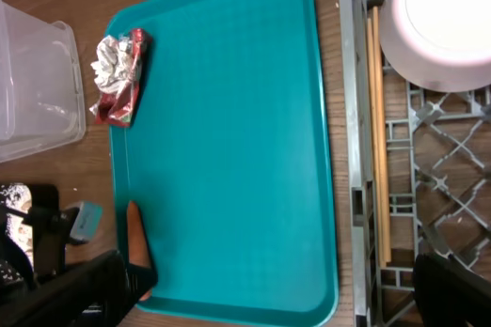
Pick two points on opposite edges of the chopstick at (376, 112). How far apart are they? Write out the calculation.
Physical size ≈ 24.7 cm
Opposite edges: (371, 12), (385, 266)
Size in pixels = √((385 − 371)² + (266 − 12)²) = 254 px
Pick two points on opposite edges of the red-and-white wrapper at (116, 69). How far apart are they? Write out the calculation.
Physical size ≈ 11.7 cm
Opposite edges: (106, 122), (124, 36)
Size in pixels = √((124 − 106)² + (122 − 36)²) = 88 px
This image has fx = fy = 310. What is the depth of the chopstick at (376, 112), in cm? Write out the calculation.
Depth = focal length × physical size / size in pixels = 310 × 24.7 / 254 = 30.1 cm
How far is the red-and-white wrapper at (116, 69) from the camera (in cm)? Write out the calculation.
Depth = focal length × physical size / size in pixels = 310 × 11.7 / 88 = 41.2 cm
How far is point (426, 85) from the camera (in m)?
0.248
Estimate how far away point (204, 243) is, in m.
0.388
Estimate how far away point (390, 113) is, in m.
0.303
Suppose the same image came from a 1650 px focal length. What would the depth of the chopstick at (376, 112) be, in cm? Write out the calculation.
Depth = focal length × physical size / size in pixels = 1650 × 24.7 / 254 = 160.5 cm
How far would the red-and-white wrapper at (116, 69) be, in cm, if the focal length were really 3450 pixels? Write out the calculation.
Depth = focal length × physical size / size in pixels = 3450 × 11.7 / 88 = 458.7 cm
